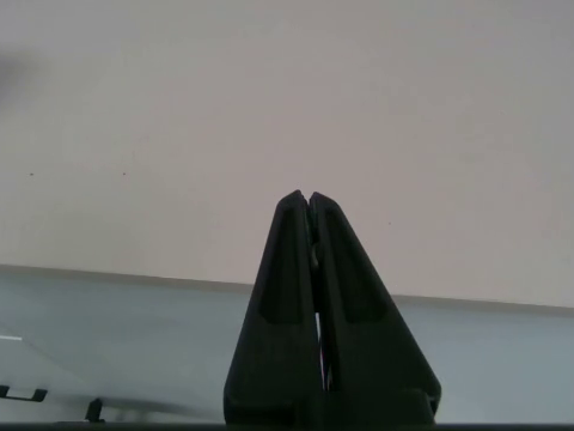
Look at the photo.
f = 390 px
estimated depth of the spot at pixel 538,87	0.452m
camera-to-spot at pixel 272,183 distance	0.362m
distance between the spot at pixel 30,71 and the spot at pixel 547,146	0.602m
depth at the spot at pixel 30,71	0.481m
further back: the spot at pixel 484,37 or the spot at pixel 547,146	The spot at pixel 484,37
